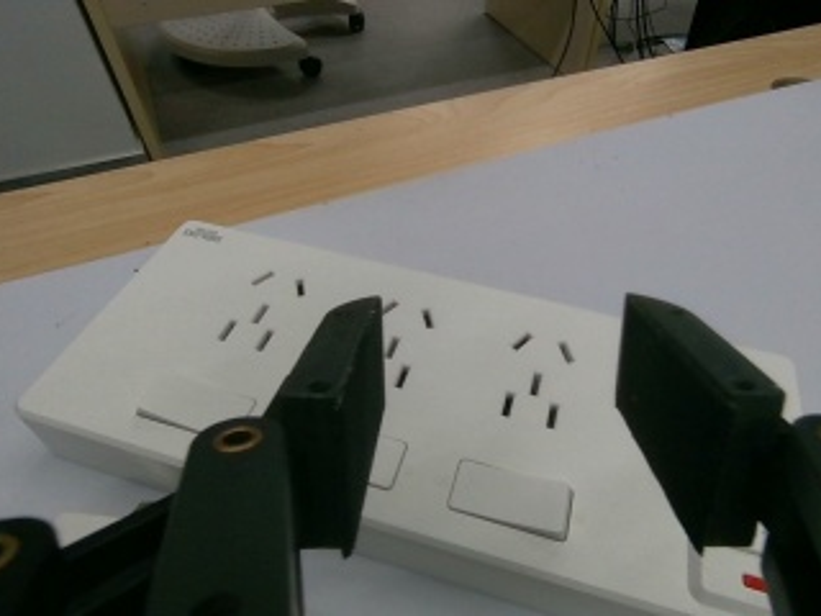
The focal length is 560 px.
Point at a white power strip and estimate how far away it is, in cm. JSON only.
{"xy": [516, 506], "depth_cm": 13.6}
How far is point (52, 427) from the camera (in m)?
0.150
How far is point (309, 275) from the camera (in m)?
0.188
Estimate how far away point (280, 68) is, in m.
1.620
